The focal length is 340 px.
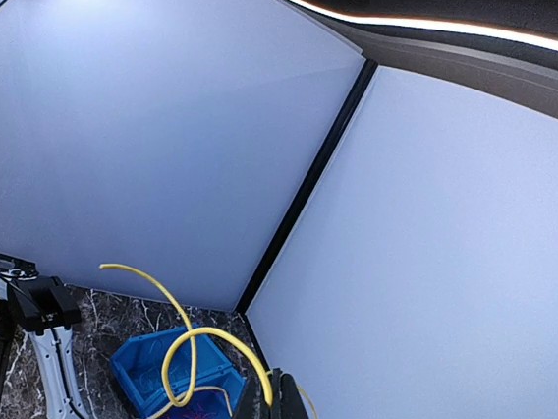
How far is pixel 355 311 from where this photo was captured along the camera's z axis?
771mm

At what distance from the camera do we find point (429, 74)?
0.743m

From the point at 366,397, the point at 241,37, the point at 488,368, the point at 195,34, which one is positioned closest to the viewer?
the point at 488,368

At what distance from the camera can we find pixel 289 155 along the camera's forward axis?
3.251 ft

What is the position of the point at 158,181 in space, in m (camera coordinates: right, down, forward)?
(-0.324, -0.077, 0.869)

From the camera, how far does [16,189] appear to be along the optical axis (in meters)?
0.702

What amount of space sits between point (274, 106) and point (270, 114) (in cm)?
2.4

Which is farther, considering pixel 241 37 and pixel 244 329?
pixel 244 329

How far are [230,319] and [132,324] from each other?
1.137 feet

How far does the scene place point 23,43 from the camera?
0.558 meters

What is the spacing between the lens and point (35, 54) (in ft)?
1.921

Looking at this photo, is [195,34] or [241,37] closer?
[195,34]

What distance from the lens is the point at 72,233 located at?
82.6 cm

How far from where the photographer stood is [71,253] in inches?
33.48

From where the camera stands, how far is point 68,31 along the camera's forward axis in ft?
1.957

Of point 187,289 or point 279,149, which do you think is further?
point 187,289

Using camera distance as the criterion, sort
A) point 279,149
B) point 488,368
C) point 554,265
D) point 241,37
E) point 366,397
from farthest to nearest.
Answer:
1. point 279,149
2. point 241,37
3. point 366,397
4. point 488,368
5. point 554,265

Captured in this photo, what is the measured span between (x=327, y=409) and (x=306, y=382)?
0.109 meters

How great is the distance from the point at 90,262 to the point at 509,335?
1050 millimetres

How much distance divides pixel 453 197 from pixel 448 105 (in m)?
0.221

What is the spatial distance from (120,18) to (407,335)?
94.6 cm

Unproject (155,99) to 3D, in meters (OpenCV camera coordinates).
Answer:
(-0.303, -0.272, 0.766)

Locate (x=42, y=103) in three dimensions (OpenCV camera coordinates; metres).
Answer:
(-0.567, -0.259, 0.647)
